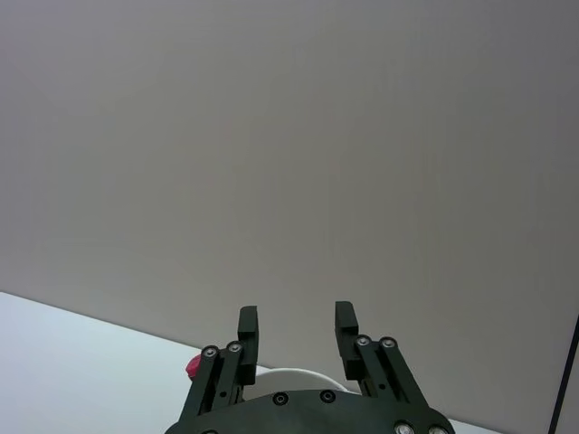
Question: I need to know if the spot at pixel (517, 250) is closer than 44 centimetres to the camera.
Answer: yes

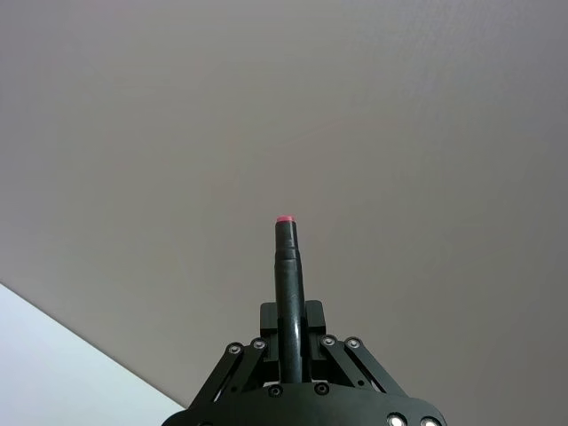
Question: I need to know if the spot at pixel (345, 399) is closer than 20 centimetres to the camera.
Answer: yes

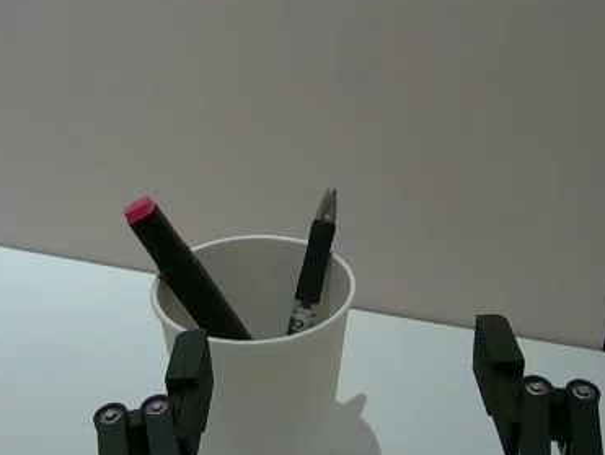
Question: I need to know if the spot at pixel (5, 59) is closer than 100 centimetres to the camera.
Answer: yes

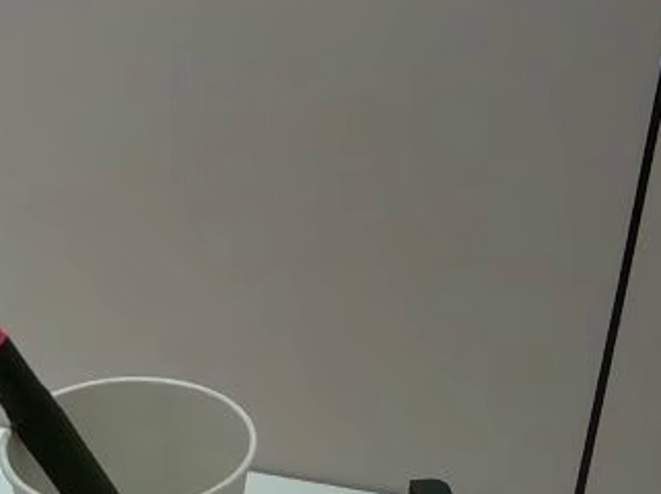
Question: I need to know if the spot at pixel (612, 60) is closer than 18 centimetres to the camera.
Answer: no

